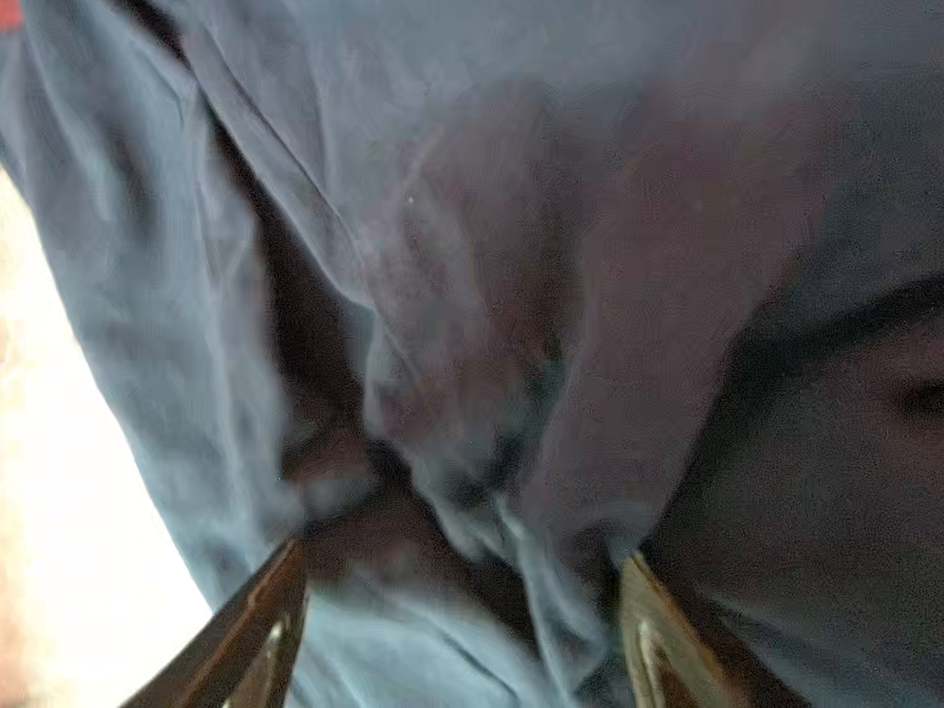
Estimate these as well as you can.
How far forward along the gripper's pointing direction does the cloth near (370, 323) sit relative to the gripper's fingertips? 1.6 in.
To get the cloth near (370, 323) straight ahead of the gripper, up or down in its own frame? Up.
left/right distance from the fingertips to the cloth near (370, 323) 1.0 in left.
